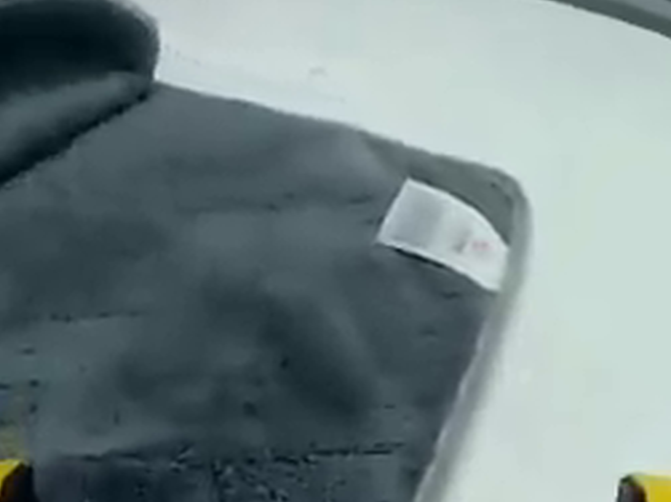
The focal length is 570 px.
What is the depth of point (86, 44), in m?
0.294
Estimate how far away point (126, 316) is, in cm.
17.5
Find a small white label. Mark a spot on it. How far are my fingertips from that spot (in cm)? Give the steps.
Where the fingertips would meet: at (353, 452), depth ≈ 12.8 cm
Small white label: at (431, 225), depth ≈ 21.7 cm
Ahead = object depth − fingertip depth = 21.7 − 12.8 = 8.9 cm
Right of the fingertips ≈ 3.7 cm
Down from the fingertips ≈ -5.4 cm
Straight-line distance = √(ahead² + right² + down²) = √(8.9² + 3.7² + (-5.4)²) = 11.0 cm
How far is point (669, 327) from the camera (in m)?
0.188
